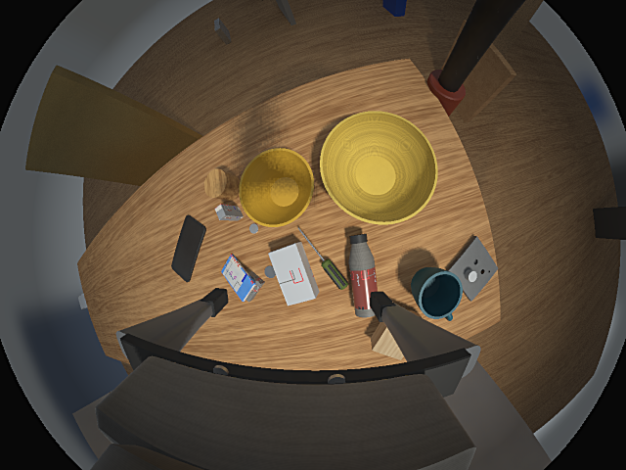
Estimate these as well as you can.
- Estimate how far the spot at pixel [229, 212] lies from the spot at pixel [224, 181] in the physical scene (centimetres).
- 6 cm
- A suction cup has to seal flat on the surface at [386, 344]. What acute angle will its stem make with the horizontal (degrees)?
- 90°
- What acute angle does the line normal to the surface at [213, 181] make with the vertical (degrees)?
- 0°
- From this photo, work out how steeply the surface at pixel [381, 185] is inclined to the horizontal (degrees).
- 0°
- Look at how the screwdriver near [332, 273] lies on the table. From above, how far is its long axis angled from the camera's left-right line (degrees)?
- 51°
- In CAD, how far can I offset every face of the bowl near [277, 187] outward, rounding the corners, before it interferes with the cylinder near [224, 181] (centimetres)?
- 3 cm
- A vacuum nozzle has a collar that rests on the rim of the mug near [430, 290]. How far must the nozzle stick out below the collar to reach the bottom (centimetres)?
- 7 cm
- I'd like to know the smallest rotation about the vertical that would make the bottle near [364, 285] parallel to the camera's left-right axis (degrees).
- 81°
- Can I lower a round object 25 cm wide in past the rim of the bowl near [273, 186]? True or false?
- False
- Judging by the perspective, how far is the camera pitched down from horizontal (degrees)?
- 79°
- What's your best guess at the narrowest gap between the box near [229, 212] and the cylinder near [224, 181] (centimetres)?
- 2 cm
